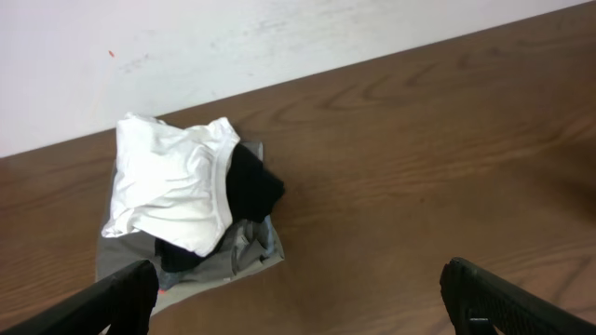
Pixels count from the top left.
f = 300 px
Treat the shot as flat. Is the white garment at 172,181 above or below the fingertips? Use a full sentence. The white garment at 172,181 appears above the fingertips in the shot.
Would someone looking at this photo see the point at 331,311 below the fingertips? Yes.
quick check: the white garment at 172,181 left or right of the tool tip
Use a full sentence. In the photo, the white garment at 172,181 is found to the left of the gripper.
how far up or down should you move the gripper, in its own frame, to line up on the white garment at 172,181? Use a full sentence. The up/down offset of the white garment at 172,181 from the tool axis, in the gripper's frame, is 13.7 centimetres down.
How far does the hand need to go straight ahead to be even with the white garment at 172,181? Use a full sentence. The approach depth from the fingertips to the white garment at 172,181 is about 31.0 centimetres.
